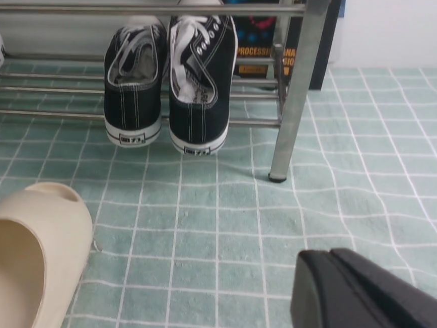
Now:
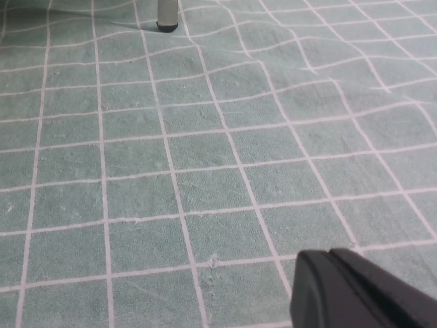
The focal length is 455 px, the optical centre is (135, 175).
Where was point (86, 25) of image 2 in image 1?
[211, 168]
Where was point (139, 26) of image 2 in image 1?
[253, 173]
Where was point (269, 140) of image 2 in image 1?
hidden
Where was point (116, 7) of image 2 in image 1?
[236, 148]
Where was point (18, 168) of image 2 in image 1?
[156, 305]
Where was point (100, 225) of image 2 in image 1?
out of view
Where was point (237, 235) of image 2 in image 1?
out of view
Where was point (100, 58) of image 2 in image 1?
[220, 203]
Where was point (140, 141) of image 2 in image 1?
[246, 297]
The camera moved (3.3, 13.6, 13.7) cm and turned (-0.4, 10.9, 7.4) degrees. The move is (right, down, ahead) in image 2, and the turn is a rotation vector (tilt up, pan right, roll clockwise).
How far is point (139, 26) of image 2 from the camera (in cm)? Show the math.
Same point in image 1: (253, 173)
Lens distortion: small
Corrected for the turn = (253, 173) rotated by (0.4, -10.9, -7.4) degrees = (163, 161)
Shift in y = 161 - 26 = 135 px
Pixels from centre = 161 - 175 = -14 px
Depth = (focal length * move down - pixels from centre * move ahead) / shift = (455 * 13.6 - (-14) * 13.7) / 135 = (6188 - (-191.8)) / 135 = 6379.8 / 135 = 47.3 cm
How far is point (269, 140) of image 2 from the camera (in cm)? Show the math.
Same point in image 1: hidden, so can't triangulate
Depth: about 33.2 cm
